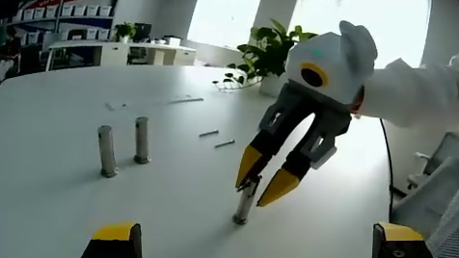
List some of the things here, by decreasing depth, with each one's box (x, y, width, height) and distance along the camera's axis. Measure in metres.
1. green potted plant: [115, 22, 21, 21]; 2.476 m
2. white desk: [45, 39, 151, 32]; 2.108 m
3. green potted plant: [223, 19, 94, 77]; 0.839 m

